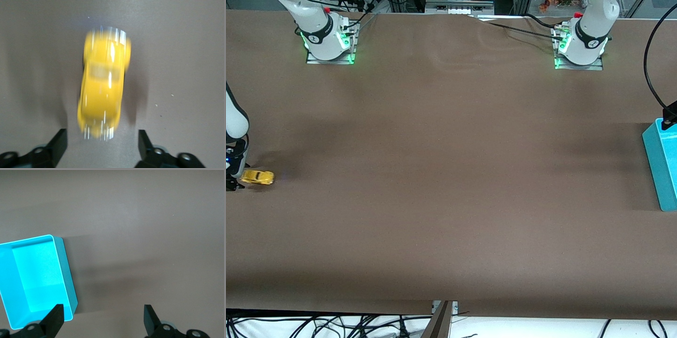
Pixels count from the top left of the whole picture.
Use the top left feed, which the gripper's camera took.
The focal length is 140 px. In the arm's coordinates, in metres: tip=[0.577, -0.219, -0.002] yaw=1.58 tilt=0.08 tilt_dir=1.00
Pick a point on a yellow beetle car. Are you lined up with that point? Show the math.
Yellow beetle car: at (103, 89)
Spot straight below the gripper: (104, 133)
Error right in the image ≈ 0.002 m
Error up in the image ≈ 0.061 m
Image right, in the arm's axes = (cos(yaw), sin(yaw)) = (cos(1.58), sin(1.58)) = (-0.009, 1.000)
Image up, in the arm's axes = (-sin(yaw), cos(yaw)) = (-1.000, -0.009)
Move = error right × image right + error up × image up = 0.002 × (-0.009, 1.000) + 0.061 × (-1.000, -0.009) = (-0.061, 0.001) m
Goal = tip + move = (0.577, -0.219) + (-0.061, 0.001) = (0.516, -0.218) m
Distance to move = √((-0.061)² + 0.001²) = 0.061 m
Lined up (within 0.02 m)? 0.061 ≥ 0.02, so no
